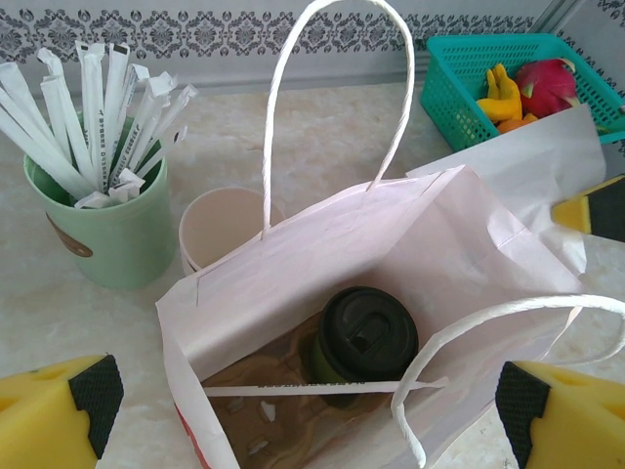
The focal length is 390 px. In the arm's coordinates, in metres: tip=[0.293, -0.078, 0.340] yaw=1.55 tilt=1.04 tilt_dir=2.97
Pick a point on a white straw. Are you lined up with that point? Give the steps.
White straw: at (294, 390)
Going straight down, the gripper lands at: (218, 453)
Offset right in the image ≈ 0.064 m
Offset up in the image ≈ 0.054 m
Image right, in the arm's axes = (cos(yaw), sin(yaw)) = (cos(1.55), sin(1.55)) = (0.021, 1.000)
Image up, in the arm's axes = (-sin(yaw), cos(yaw)) = (-1.000, 0.021)
Move = offset right × image right + offset up × image up = 0.064 × (0.021, 1.000) + 0.054 × (-1.000, 0.021) = (-0.053, 0.065) m
Target = tip + move = (0.293, -0.078) + (-0.053, 0.065) = (0.240, -0.013) m
Length of the move = √((-0.053)² + 0.065²) = 0.084 m
Lined up (within 0.02 m)? 0.084 ≥ 0.02, so no
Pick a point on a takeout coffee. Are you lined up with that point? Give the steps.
Takeout coffee: at (370, 333)
Going straight down, the gripper lands at: (218, 453)
Offset right in the image ≈ 0.105 m
Offset up in the image ≈ 0.084 m
Image right, in the arm's axes = (cos(yaw), sin(yaw)) = (cos(1.55), sin(1.55)) = (0.021, 1.000)
Image up, in the arm's axes = (-sin(yaw), cos(yaw)) = (-1.000, 0.021)
Move = offset right × image right + offset up × image up = 0.105 × (0.021, 1.000) + 0.084 × (-1.000, 0.021) = (-0.082, 0.107) m
Target = tip + move = (0.293, -0.078) + (-0.082, 0.107) = (0.211, 0.029) m
Length of the move = √((-0.082)² + 0.107²) = 0.135 m
Lined up (within 0.02 m)? 0.135 ≥ 0.02, so no
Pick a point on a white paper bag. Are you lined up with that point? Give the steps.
White paper bag: at (294, 254)
Going straight down, the gripper lands at: (218, 453)
Offset right in the image ≈ 0.018 m
Offset up in the image ≈ 0.096 m
Image right, in the arm's axes = (cos(yaw), sin(yaw)) = (cos(1.55), sin(1.55)) = (0.021, 1.000)
Image up, in the arm's axes = (-sin(yaw), cos(yaw)) = (-1.000, 0.021)
Move = offset right × image right + offset up × image up = 0.018 × (0.021, 1.000) + 0.096 × (-1.000, 0.021) = (-0.096, 0.020) m
Target = tip + move = (0.293, -0.078) + (-0.096, 0.020) = (0.197, -0.058) m
Length of the move = √((-0.096)² + 0.020²) = 0.098 m
Lined up (within 0.02 m)? 0.098 ≥ 0.02, so no
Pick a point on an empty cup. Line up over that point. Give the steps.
Empty cup: at (220, 223)
Going straight down, the gripper lands at: (218, 453)
Offset right in the image ≈ -0.030 m
Offset up in the image ≈ 0.177 m
Image right, in the arm's axes = (cos(yaw), sin(yaw)) = (cos(1.55), sin(1.55)) = (0.021, 1.000)
Image up, in the arm's axes = (-sin(yaw), cos(yaw)) = (-1.000, 0.021)
Move = offset right × image right + offset up × image up = -0.030 × (0.021, 1.000) + 0.177 × (-1.000, 0.021) = (-0.178, -0.026) m
Target = tip + move = (0.293, -0.078) + (-0.178, -0.026) = (0.115, -0.104) m
Length of the move = √((-0.178)² + (-0.026)²) = 0.180 m
Lined up before the move (within 0.02 m)? 0.180 ≥ 0.02, so no
